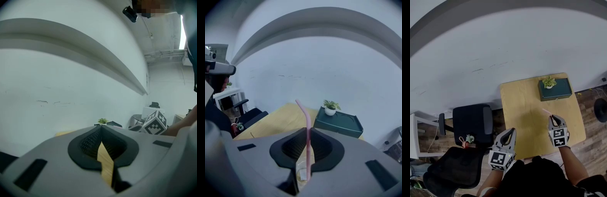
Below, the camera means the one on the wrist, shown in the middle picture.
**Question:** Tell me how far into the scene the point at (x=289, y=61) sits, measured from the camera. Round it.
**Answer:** 45 centimeters

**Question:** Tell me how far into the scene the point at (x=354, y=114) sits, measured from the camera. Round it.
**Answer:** 36 centimeters

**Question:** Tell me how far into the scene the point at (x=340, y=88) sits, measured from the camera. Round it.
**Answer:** 36 centimeters

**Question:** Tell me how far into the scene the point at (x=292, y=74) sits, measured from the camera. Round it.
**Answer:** 47 centimeters

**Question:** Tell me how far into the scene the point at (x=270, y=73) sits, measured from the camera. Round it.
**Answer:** 56 centimeters

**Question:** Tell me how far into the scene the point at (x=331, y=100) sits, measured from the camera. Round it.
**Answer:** 41 centimeters

